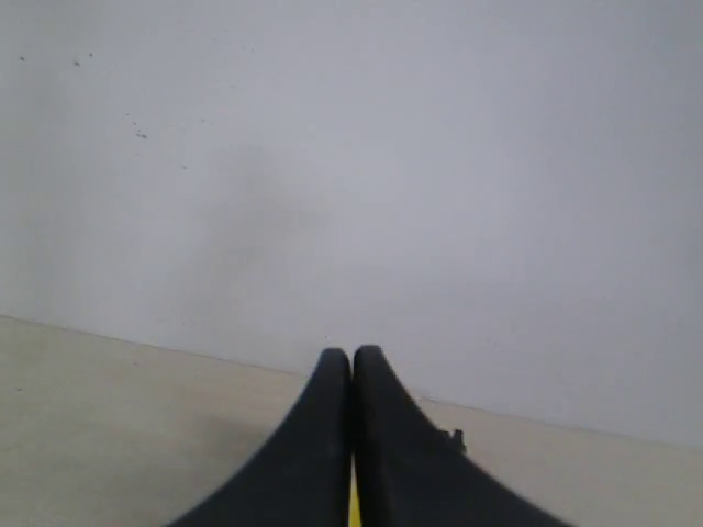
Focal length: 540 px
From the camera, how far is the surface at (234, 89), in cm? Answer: The surface at (234, 89) sits about 67.0 cm away.
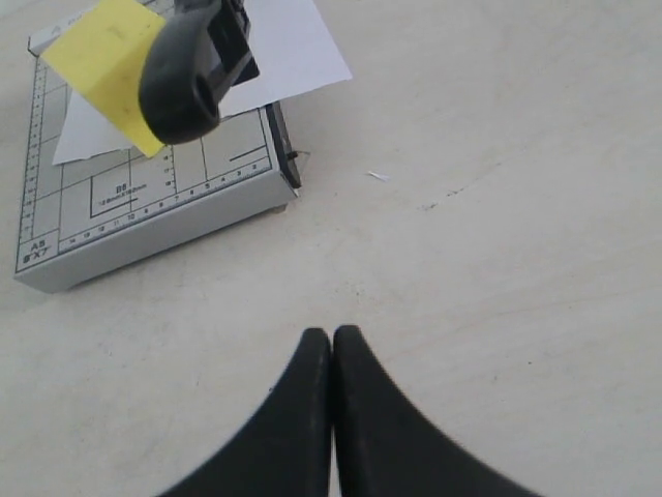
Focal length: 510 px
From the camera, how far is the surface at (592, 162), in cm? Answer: The surface at (592, 162) sits about 27.4 cm away.
